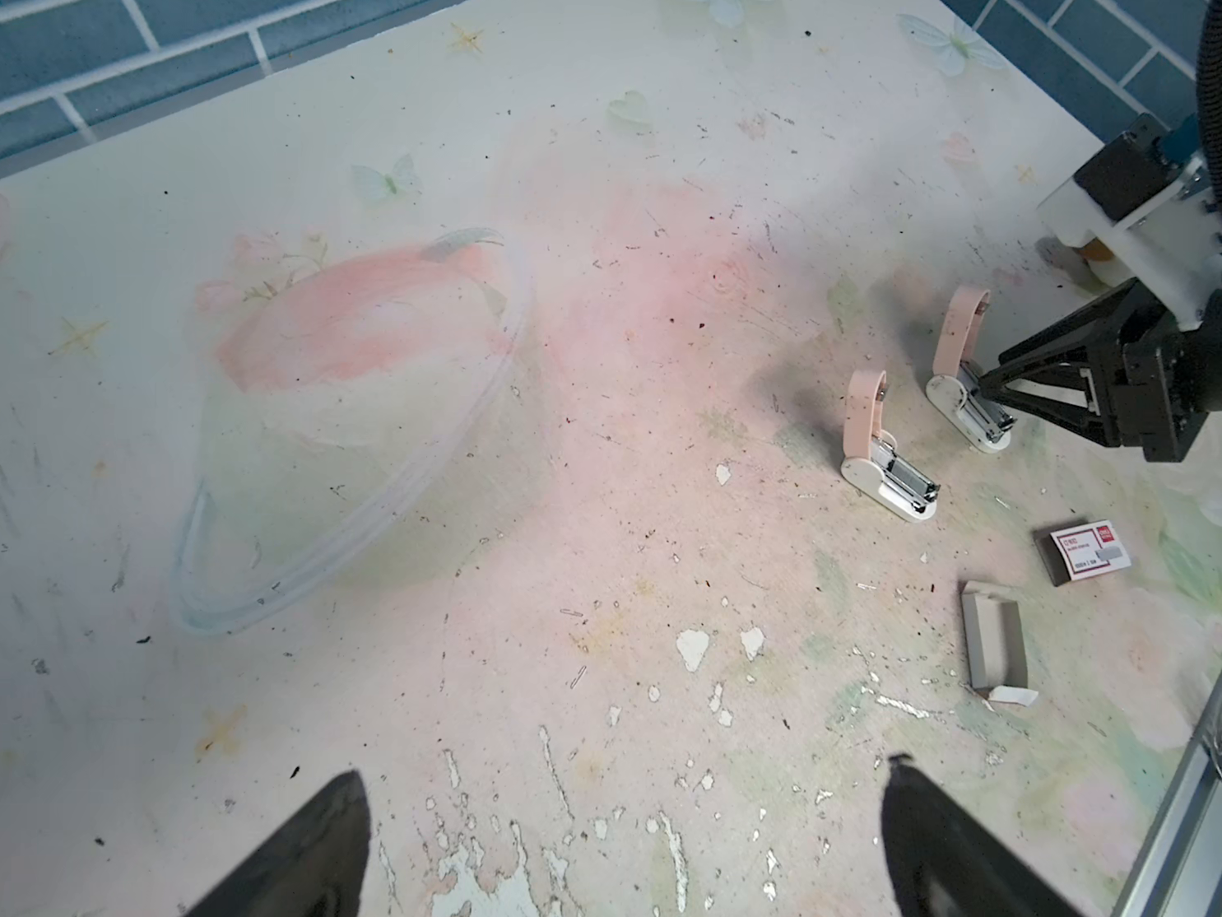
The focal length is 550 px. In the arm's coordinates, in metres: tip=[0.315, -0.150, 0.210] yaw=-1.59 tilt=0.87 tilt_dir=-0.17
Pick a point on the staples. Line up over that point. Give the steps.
Staples: at (995, 640)
Where the gripper would land: (545, 747)
Offset right in the picture ≈ 0.269 m
Offset up in the picture ≈ 0.051 m
Picture right, in the arm's axes = (cos(yaw), sin(yaw)) = (cos(-1.59), sin(-1.59)) = (-0.019, -1.000)
Picture up, in the arm's axes = (-sin(yaw), cos(yaw)) = (1.000, -0.019)
Move = offset right * picture right + offset up * picture up = 0.269 * (-0.019, -1.000) + 0.051 * (1.000, -0.019) = (0.046, -0.270) m
Target = tip + move = (0.315, -0.150) + (0.046, -0.270) = (0.361, -0.420) m
Distance to move = sqrt(0.046^2 + (-0.270)^2) = 0.274 m
Lined up before moving (within 0.02 m)? 0.274 >= 0.02, so no
